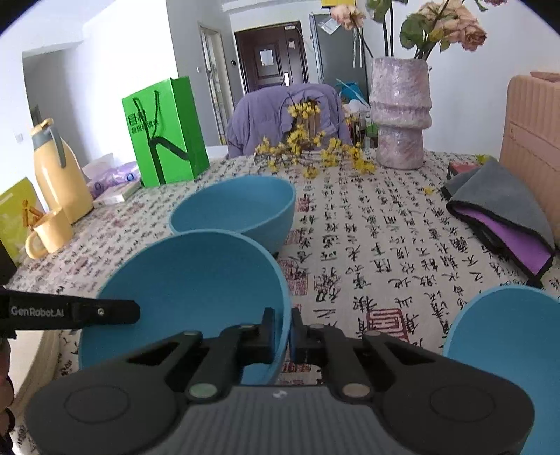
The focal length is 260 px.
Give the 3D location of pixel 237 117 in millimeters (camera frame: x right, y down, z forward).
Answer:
(-211, -643, 1107)

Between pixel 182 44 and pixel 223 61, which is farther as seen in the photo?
pixel 223 61

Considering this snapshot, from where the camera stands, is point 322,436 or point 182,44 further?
point 182,44

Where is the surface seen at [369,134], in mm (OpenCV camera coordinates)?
(652, -880, 1726)

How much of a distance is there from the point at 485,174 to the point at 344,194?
239mm

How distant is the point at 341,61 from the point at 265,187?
2.88 metres

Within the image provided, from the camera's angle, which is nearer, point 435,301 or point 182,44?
point 435,301

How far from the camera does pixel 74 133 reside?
8.463 ft

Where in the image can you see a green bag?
[164, 133]

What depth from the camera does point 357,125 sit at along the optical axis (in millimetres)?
1745

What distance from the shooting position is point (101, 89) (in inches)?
86.38

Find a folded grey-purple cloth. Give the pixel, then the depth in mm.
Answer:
(504, 217), 230 mm

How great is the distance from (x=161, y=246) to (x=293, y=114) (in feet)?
1.26

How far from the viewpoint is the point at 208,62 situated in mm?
2792

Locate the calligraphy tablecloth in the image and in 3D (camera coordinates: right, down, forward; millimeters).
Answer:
(368,245), at (103, -9, 302)

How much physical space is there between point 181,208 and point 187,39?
325.8 centimetres

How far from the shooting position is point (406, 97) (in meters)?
0.39

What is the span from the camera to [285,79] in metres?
3.91

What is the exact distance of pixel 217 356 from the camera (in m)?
0.07

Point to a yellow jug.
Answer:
(59, 174)

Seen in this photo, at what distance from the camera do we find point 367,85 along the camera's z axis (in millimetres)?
2371
